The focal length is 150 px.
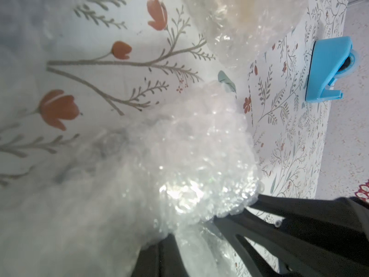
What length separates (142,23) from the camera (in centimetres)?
7.8

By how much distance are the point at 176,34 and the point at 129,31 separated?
3.0cm

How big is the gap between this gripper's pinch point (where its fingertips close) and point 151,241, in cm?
2.3

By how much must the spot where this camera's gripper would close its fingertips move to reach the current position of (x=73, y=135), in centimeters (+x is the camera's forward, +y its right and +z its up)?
(-3.1, -3.9, 5.1)

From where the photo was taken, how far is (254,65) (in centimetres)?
19.5

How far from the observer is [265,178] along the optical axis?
26.1cm

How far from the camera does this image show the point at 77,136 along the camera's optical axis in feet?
0.215

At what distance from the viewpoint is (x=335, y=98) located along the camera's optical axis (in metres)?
0.341

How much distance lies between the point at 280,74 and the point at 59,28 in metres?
0.274

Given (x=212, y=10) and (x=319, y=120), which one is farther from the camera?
(x=319, y=120)

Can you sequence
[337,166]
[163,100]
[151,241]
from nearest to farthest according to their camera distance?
[151,241], [163,100], [337,166]

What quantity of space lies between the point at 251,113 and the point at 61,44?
0.659 feet

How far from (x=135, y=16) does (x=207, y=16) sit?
2.09 inches

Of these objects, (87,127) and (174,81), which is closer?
(87,127)

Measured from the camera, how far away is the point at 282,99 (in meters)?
0.266

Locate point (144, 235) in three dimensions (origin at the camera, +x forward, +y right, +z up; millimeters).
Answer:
(78, -21, -47)

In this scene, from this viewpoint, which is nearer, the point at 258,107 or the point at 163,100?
the point at 163,100

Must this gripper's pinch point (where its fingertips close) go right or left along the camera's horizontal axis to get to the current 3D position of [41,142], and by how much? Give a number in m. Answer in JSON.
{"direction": "left", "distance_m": 0.048}

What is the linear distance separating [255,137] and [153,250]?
0.641 ft

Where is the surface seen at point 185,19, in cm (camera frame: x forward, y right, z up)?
(9.5, 0.0, 6.8)

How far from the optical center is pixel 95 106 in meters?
0.068

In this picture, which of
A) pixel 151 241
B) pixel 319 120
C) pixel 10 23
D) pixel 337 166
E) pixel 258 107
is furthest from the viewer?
pixel 337 166

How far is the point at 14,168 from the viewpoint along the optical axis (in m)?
0.053

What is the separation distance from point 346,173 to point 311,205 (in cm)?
60.6

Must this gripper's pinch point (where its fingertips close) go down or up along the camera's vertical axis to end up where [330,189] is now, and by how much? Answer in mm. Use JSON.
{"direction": "down", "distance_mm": 112}

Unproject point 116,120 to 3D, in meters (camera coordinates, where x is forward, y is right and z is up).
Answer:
(0.076, -0.035, 0.009)

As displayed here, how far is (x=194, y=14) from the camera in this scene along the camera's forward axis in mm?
98
